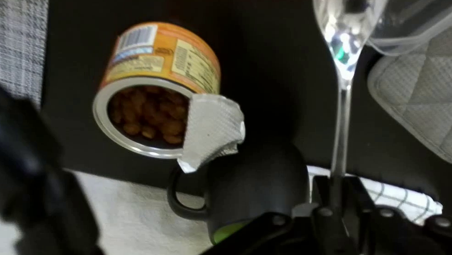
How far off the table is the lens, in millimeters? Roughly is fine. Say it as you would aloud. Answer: two hundred twenty-nine millimetres
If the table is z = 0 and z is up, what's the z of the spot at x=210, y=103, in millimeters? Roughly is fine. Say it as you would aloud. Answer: sixty-four millimetres
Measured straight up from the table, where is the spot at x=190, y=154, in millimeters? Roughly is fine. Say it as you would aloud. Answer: seventy-three millimetres
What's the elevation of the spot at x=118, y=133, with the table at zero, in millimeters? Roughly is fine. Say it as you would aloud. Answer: sixty millimetres
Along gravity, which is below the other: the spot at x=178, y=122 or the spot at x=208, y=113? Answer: the spot at x=178, y=122
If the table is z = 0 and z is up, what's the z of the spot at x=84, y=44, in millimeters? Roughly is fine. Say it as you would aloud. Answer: zero millimetres
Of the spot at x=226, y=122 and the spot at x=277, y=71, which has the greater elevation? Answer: the spot at x=226, y=122
